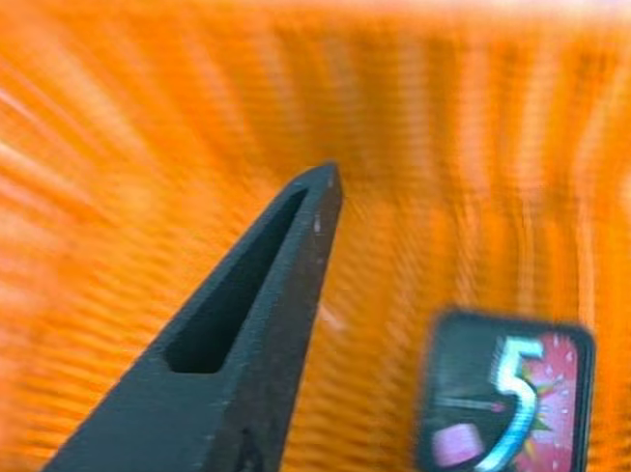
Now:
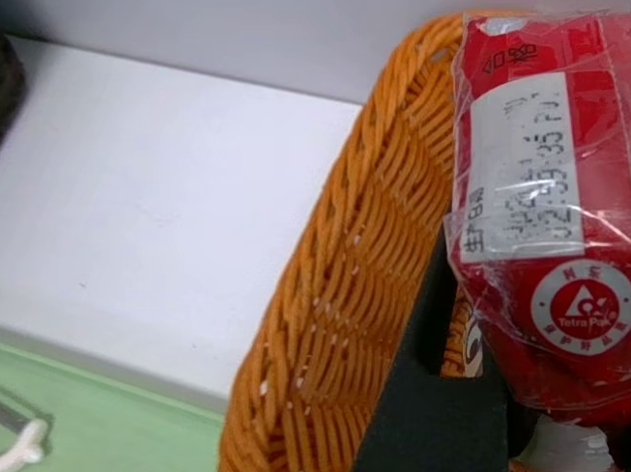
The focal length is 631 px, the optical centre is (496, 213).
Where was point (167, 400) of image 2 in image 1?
out of view
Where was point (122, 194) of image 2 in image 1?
out of view
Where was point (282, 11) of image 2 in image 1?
out of view
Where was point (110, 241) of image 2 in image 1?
out of view
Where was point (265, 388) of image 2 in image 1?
out of view
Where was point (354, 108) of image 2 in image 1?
out of view
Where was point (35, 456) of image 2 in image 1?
out of view
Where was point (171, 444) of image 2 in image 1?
out of view
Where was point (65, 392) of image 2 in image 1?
out of view
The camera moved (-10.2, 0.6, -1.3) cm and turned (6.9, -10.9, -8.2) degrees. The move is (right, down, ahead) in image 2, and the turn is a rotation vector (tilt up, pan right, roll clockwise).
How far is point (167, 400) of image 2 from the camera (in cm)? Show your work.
In image 1: out of view, so can't triangulate
Depth: about 26.1 cm
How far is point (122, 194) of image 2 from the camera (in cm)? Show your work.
In image 1: out of view, so can't triangulate
Depth: about 32.1 cm
